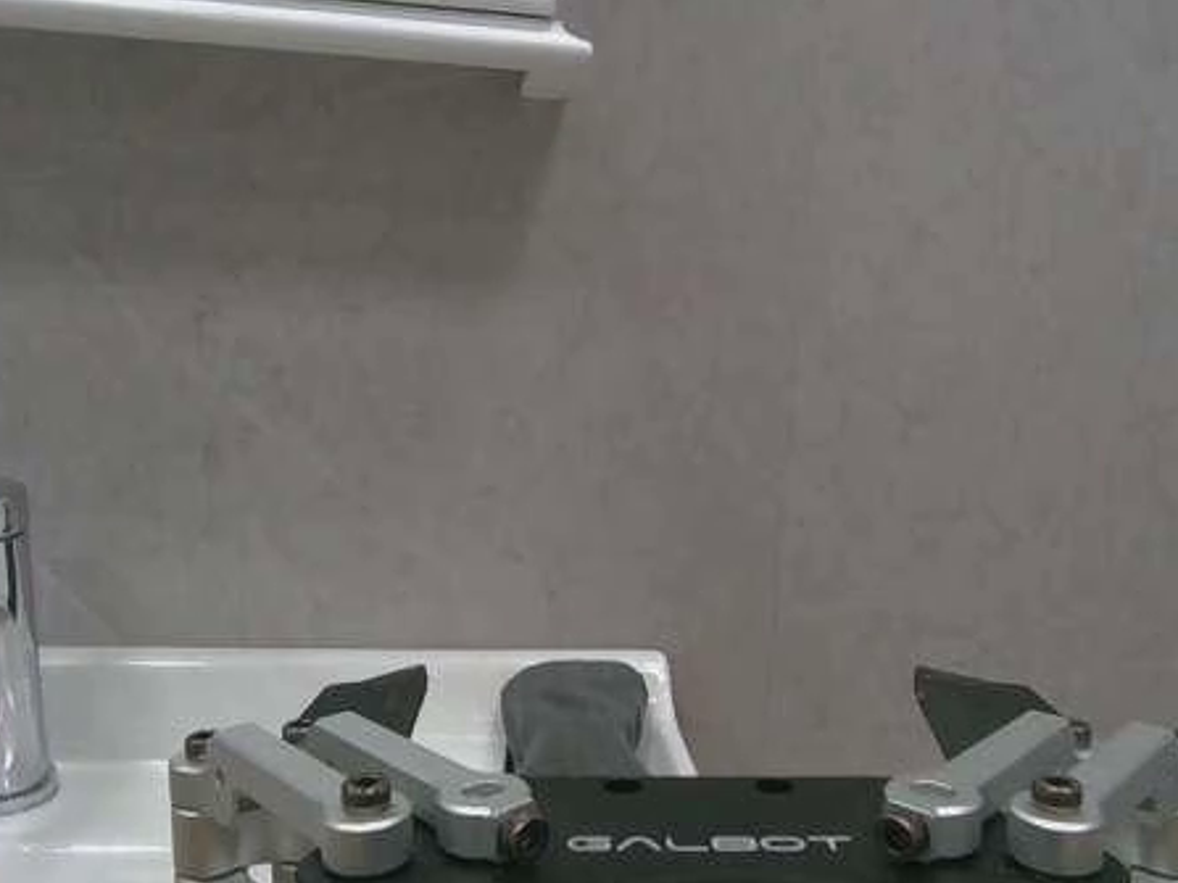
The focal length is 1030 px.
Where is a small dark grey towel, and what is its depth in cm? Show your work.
Pixel: (573, 718)
Opposite edges: (504, 719), (641, 719)
Span in the image = 641 - 504 = 137 px
True span ~ 8.3 cm
Depth = focal length * true span / span in the image = 1030 * 8.3 / 137 = 62.4 cm
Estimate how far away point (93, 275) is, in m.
0.608
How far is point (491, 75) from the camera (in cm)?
62.4
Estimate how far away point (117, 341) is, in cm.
61.7
